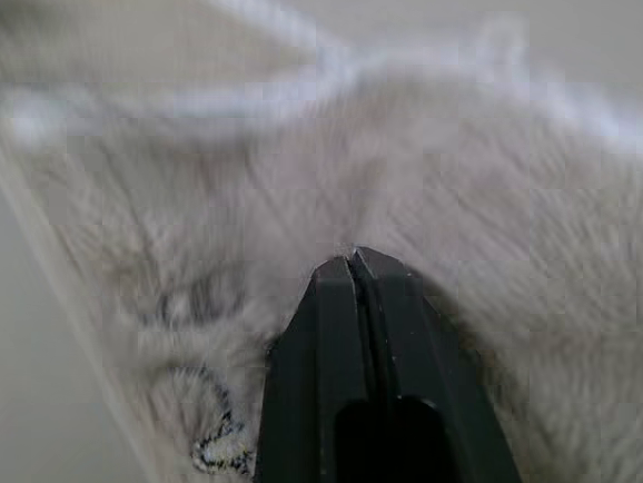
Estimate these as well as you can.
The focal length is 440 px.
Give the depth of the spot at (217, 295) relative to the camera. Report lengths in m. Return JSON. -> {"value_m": 0.089}
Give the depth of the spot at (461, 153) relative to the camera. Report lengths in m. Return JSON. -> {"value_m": 0.097}
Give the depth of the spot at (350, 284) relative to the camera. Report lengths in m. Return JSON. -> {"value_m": 0.076}
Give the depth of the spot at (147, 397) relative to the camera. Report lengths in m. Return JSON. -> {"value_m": 0.077}
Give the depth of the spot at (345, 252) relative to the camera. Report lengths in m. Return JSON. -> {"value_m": 0.095}
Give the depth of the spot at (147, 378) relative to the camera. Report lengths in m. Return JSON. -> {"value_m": 0.079}
